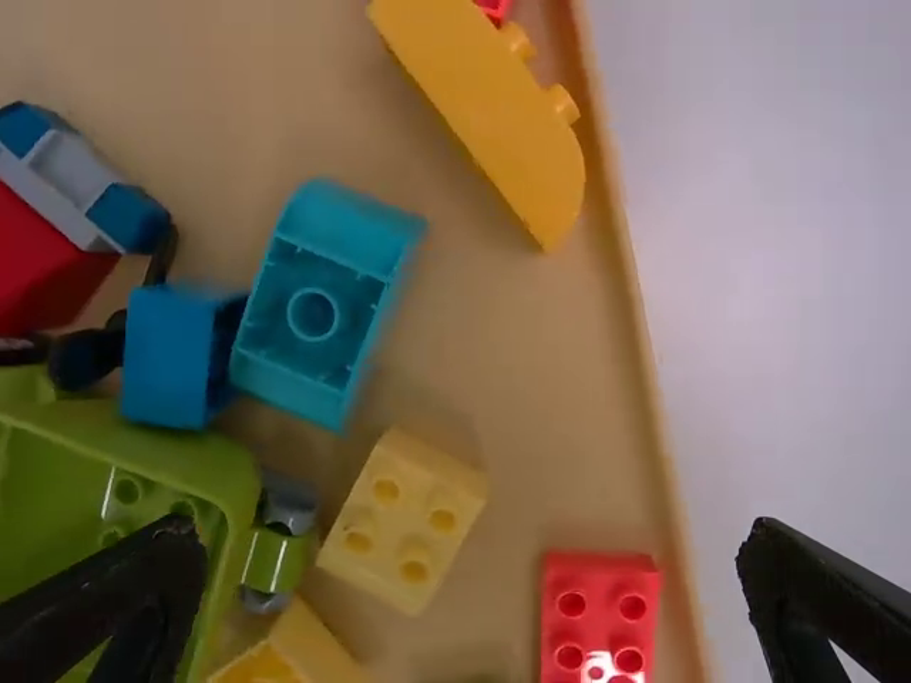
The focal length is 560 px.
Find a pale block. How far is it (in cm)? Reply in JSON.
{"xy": [403, 522], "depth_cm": 14.5}
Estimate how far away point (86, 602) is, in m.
0.067
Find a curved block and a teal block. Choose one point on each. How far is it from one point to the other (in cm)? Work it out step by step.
Curved block: at (493, 106), depth ≈ 11.5 cm
Teal block: at (322, 292), depth ≈ 13.5 cm
Gap in the image plane ≈ 5.5 cm
Depth gap = 13.5 − 11.5 = 2.0 cm
Straight-line distance = √(gap in the image plane² + depth gap²) = √(5.5² + 2.0²) = 5.9 cm
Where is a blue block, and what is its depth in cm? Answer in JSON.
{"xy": [175, 355], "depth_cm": 13.0}
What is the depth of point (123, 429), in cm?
13.2
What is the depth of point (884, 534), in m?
0.155
